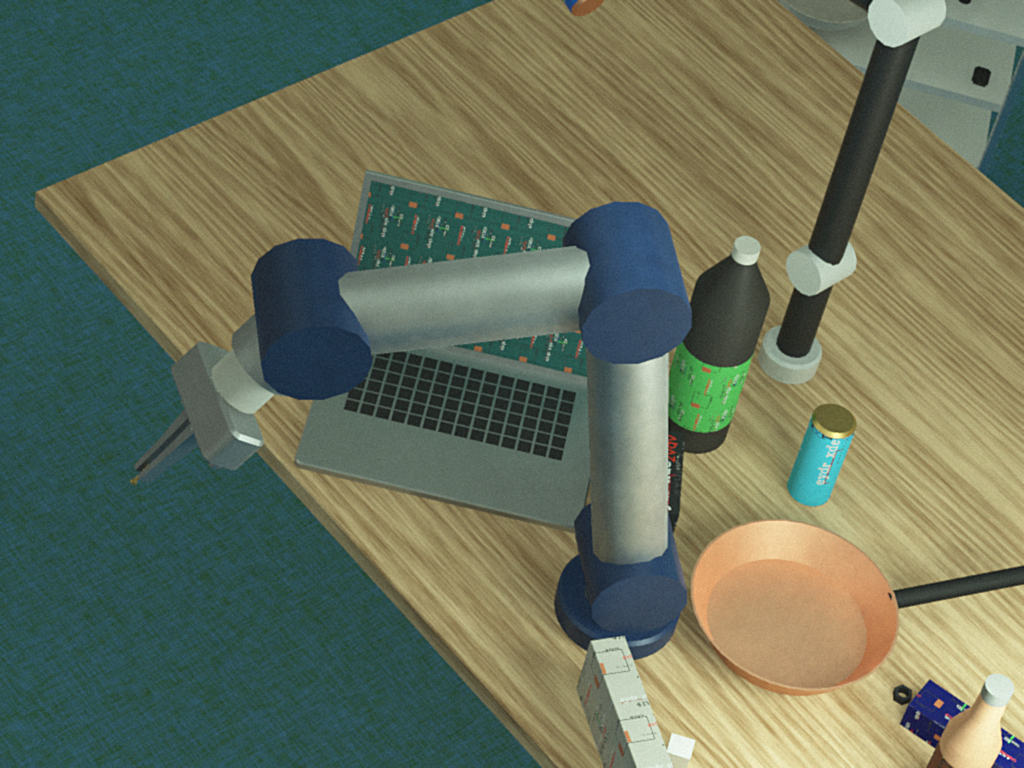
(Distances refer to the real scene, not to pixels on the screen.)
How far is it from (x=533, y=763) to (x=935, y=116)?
4.867 ft

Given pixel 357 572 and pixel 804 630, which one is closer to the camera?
pixel 804 630

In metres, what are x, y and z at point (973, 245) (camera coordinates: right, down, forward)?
(0.610, -0.183, 3.369)

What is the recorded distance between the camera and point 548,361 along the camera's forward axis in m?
3.07

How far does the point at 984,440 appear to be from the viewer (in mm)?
3136

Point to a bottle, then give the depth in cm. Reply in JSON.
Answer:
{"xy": [717, 348], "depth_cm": 291.2}

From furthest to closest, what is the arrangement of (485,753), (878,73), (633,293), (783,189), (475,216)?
(485,753) → (783,189) → (475,216) → (878,73) → (633,293)

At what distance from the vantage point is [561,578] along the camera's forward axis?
2849 mm

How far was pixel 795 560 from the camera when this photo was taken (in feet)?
9.69

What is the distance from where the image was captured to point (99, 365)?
13.083 ft

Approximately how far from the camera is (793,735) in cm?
279.5

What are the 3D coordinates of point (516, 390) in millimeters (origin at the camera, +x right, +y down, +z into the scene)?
(5, 8, 3055)

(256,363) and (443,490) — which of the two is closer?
(256,363)

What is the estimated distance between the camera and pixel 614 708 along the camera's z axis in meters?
2.67

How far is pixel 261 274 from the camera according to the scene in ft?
8.08

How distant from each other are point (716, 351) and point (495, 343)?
297 millimetres

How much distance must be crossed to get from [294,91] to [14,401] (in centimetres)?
83.4

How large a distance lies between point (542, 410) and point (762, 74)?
74.6cm
